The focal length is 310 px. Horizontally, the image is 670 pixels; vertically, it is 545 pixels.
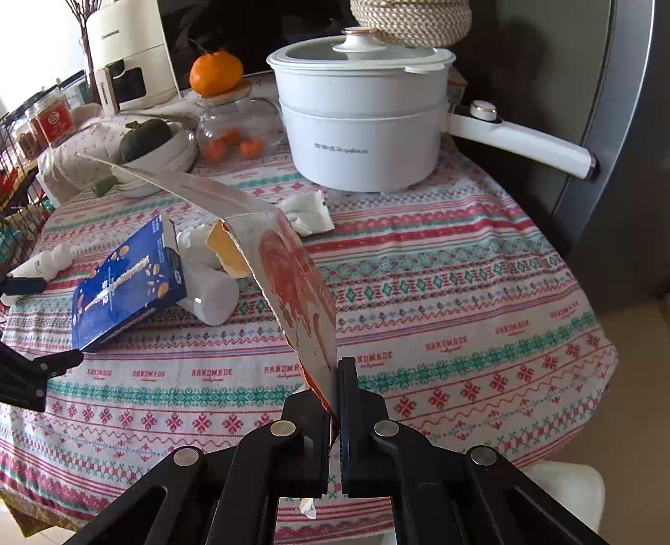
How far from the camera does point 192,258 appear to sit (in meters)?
0.30

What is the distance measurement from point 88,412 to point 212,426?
152 millimetres

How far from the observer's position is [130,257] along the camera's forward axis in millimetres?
265

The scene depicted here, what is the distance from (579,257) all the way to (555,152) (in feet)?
0.62

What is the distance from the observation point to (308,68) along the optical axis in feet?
0.86

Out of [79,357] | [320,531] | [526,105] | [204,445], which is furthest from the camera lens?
[526,105]

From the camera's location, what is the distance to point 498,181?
0.57 m

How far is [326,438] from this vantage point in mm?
68

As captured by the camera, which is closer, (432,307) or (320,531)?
(320,531)

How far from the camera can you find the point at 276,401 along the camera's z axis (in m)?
0.24

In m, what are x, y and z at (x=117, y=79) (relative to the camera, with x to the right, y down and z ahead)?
(-0.467, -0.431, 0.435)

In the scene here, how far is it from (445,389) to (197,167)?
49.4cm

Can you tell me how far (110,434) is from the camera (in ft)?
0.71

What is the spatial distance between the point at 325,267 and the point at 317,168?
0.14 meters

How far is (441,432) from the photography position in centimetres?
21.6

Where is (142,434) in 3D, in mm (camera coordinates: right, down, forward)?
(-177, 138, 220)

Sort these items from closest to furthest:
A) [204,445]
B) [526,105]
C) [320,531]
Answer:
[320,531]
[204,445]
[526,105]

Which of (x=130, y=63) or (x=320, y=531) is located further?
(x=130, y=63)

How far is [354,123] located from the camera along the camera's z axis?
0.31 metres

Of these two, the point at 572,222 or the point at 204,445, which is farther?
the point at 572,222

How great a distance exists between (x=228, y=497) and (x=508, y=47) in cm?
68.5

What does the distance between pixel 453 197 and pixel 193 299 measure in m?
0.34

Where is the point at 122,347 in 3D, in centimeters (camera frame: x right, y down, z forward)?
(-23.3, 7.1, 27.6)
